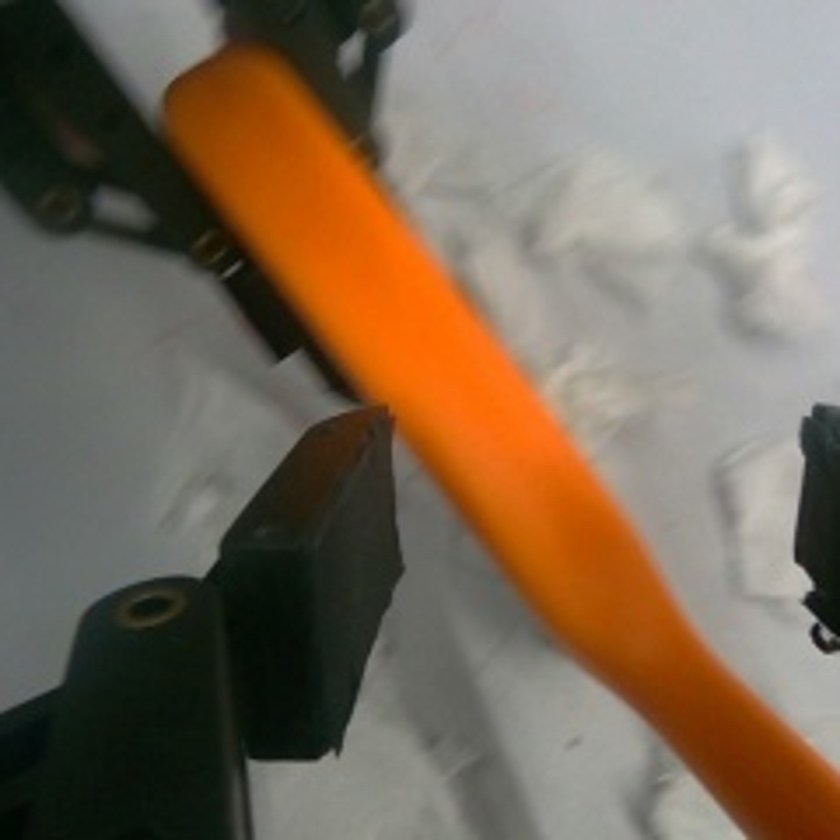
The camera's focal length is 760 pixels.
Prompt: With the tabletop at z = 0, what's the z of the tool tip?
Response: 10.0 centimeters.

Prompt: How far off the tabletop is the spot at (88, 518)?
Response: 0.0 centimeters.

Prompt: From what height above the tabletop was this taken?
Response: 20.3 centimeters.

